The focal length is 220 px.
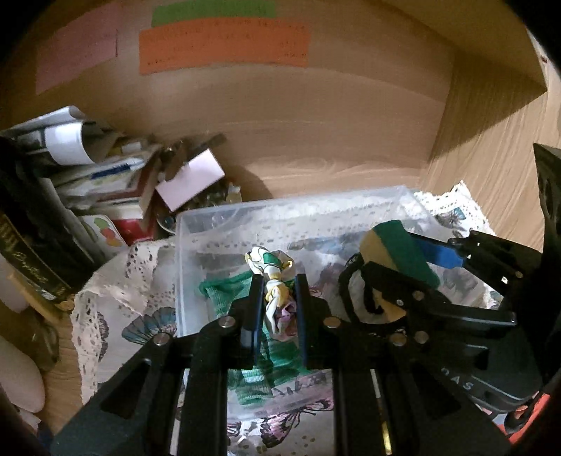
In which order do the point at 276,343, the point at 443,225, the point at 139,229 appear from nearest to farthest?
the point at 276,343, the point at 139,229, the point at 443,225

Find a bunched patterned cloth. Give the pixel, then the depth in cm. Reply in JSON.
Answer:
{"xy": [274, 277], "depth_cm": 12.4}

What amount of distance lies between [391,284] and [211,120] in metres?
0.26

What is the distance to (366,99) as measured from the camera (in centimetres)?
26.9

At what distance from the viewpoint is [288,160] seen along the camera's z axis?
0.31 m

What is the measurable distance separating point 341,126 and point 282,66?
5.12 inches

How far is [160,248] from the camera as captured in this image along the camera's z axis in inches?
7.00

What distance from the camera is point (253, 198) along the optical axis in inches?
13.26

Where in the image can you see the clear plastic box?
[224, 223]

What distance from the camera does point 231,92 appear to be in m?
0.22

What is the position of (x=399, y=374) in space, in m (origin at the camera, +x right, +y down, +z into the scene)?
(0.036, 0.045, 0.047)

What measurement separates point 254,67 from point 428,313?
28.4 cm

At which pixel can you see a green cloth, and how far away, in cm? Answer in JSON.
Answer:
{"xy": [224, 291], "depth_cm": 17.1}

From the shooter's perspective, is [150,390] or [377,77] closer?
[150,390]

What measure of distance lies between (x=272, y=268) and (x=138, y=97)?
0.821ft

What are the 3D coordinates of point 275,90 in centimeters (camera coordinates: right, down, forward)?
(-0.6, -17.3, 23.5)

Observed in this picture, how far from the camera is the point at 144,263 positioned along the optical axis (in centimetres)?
17.7

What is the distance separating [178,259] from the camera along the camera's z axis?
141 mm

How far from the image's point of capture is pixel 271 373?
126 mm

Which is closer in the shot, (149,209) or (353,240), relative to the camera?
(149,209)
